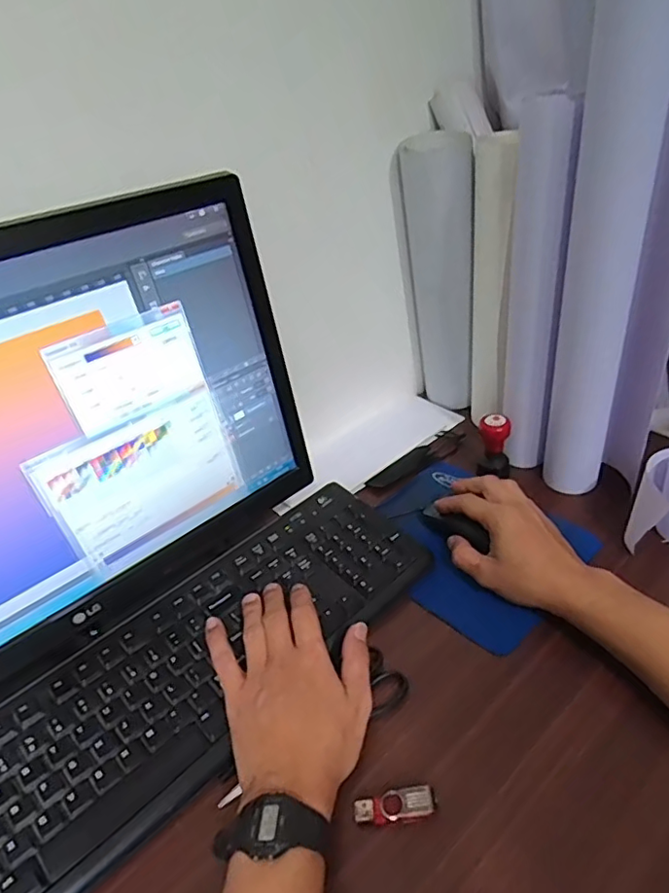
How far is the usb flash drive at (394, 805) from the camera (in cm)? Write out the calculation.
Endpoints: (353, 815), (435, 798)
Physical size ≈ 5.6 cm
Size in pixels = √((435 − 353)² + (815 − 798)²) = 84 px
Focal length ≈ 570 px
Distance from the camera = focal length × physical size / size in pixels = 570 × 5.6 / 84 = 38.0 cm
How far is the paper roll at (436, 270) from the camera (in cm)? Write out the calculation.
Endpoints: (431, 131), (431, 401)
Physical size ≈ 32.2 cm
Size in pixels = 401 − 131 = 270 px
Distance from the camera = focal length × physical size / size in pixels = 570 × 32.2 / 270 = 68.0 cm
